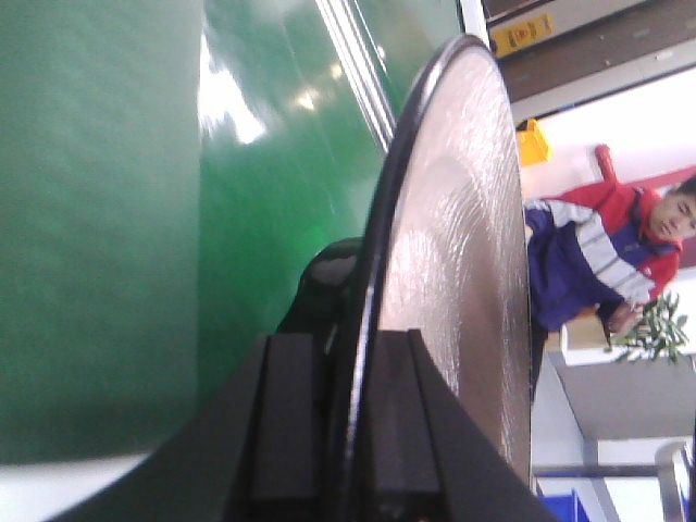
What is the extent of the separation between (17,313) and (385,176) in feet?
0.722

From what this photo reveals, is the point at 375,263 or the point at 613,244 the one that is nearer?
the point at 375,263

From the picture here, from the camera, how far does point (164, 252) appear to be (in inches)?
13.85

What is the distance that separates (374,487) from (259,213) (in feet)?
1.295

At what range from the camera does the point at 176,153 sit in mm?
384

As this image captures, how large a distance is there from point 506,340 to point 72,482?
22.8cm

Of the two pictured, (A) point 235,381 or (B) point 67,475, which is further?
(B) point 67,475

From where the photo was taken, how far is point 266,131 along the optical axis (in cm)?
49.5

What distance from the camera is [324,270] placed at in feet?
1.166

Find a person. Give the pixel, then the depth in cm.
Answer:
(609, 262), 178.0 cm

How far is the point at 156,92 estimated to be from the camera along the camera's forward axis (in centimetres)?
37.6

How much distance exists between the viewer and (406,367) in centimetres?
9.8

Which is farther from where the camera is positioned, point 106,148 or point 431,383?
point 106,148

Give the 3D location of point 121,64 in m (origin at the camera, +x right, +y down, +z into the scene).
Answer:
(-0.139, -0.113, 0.351)

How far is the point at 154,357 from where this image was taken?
327 mm

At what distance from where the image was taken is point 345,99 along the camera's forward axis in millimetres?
667

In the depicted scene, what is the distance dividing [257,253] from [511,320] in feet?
0.744

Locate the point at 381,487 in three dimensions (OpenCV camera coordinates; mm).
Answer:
(6, 33, 72)
